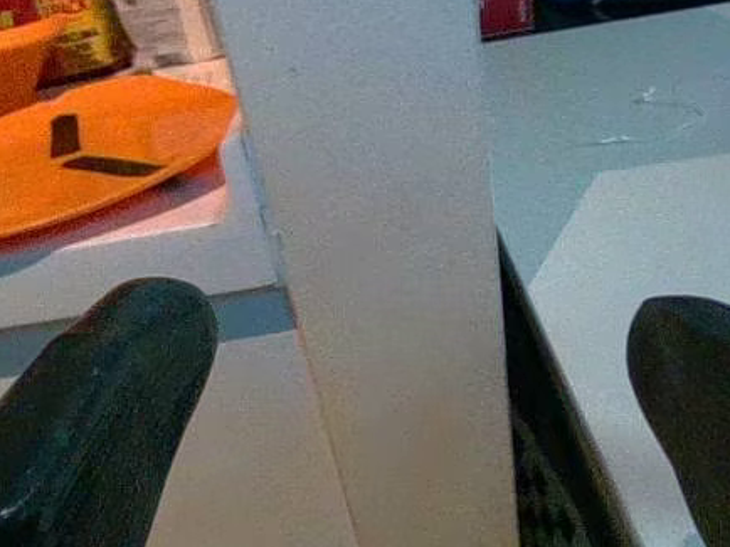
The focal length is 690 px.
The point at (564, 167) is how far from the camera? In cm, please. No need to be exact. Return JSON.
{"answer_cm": 43}
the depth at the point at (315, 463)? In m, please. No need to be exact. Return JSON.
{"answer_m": 0.36}
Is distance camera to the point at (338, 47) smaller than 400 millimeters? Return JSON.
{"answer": true}
